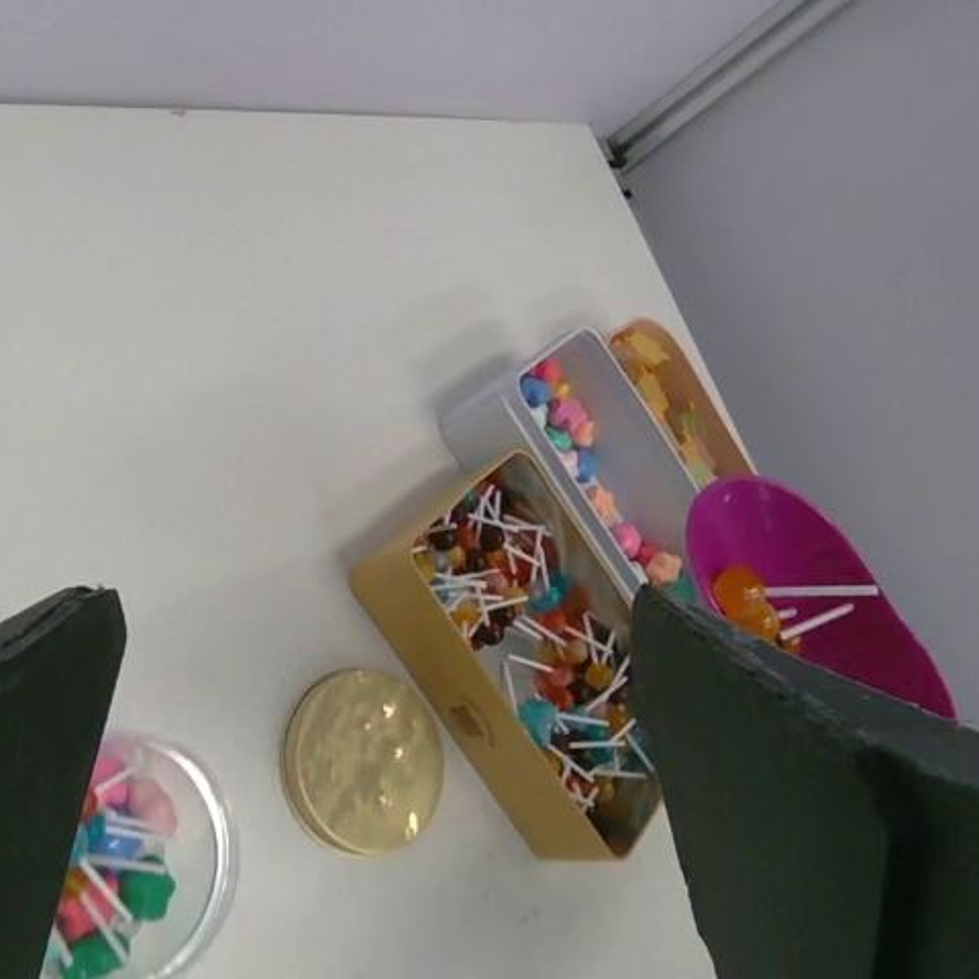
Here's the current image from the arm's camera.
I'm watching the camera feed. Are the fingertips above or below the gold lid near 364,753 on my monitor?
Above.
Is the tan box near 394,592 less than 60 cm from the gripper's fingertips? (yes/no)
Yes.
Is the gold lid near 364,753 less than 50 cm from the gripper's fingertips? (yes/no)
Yes.
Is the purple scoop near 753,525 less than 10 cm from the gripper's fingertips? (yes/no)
No.
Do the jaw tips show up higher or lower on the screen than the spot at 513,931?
Higher.
